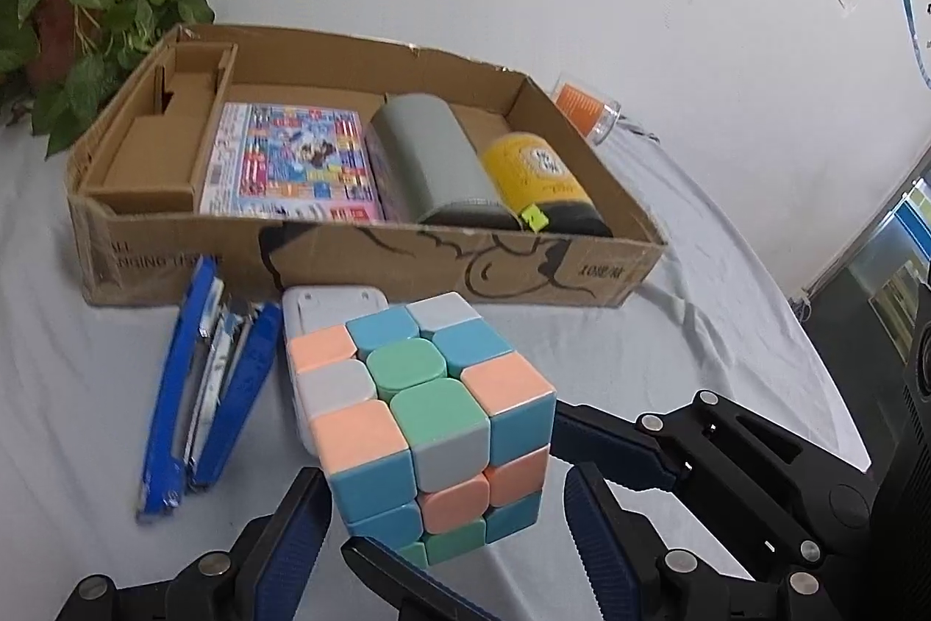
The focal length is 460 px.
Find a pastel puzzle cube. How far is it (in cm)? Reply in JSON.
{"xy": [427, 423], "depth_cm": 10.4}
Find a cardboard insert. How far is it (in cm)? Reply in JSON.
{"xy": [168, 137], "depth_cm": 26.1}
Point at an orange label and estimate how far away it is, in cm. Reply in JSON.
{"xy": [585, 107], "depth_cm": 59.5}
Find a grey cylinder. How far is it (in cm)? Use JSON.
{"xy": [434, 160], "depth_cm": 28.8}
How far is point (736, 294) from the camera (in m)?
0.516
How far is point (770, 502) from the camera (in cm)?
10.0
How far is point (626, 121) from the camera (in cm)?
79.1
